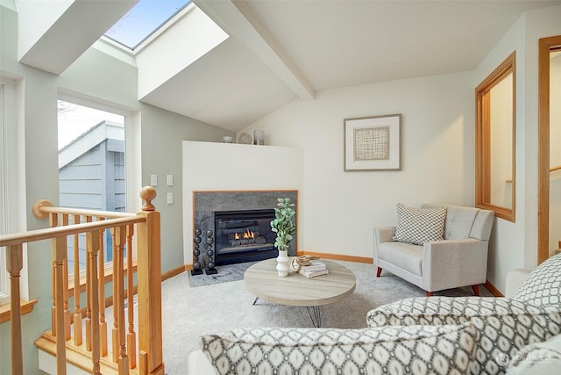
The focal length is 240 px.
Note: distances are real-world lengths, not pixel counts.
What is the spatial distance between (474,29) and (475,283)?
234cm

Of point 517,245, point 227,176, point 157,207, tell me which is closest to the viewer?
point 517,245

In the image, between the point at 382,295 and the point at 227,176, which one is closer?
the point at 382,295

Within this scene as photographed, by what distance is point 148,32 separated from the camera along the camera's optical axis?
240 cm

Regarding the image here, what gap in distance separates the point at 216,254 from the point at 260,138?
1826mm

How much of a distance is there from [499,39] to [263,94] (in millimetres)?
2564

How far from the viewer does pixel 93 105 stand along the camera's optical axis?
226 centimetres

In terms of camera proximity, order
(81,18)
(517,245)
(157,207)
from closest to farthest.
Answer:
(81,18)
(517,245)
(157,207)

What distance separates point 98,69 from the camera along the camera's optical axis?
2.18 m

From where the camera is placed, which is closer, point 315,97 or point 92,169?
point 92,169

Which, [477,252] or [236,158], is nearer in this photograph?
[477,252]

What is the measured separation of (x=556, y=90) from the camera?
258cm

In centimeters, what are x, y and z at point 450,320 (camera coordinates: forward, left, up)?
(61, -42, -33)

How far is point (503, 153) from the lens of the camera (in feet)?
8.82

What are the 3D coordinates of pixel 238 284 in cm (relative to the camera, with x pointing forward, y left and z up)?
(267, 46, -107)

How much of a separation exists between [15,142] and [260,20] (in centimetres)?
207

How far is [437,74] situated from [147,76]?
344cm

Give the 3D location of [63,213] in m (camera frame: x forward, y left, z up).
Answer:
(1.65, 1.47, -0.18)

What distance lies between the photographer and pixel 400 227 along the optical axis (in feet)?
9.37

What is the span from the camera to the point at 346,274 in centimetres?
203

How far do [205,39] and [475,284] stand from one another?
3.47 m

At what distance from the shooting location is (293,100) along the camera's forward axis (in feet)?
12.5

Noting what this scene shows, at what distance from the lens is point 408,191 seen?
3266 millimetres
